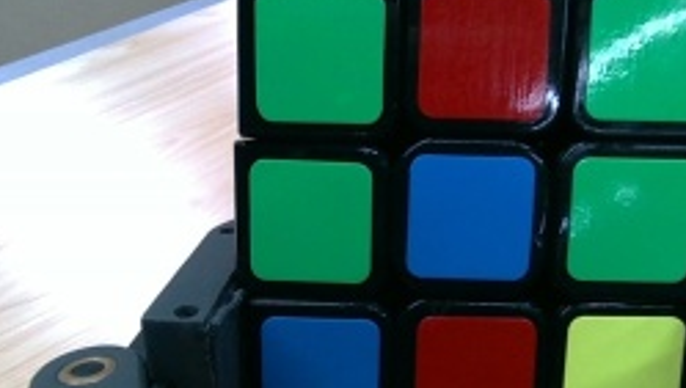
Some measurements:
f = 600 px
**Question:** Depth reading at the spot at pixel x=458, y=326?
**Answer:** Around 7.9 cm

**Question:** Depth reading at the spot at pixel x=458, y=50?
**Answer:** Around 7.7 cm

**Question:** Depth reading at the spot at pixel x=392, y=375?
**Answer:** Around 8.1 cm

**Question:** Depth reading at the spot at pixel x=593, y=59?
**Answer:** Around 7.5 cm

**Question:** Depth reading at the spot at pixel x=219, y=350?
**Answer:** Around 7.4 cm

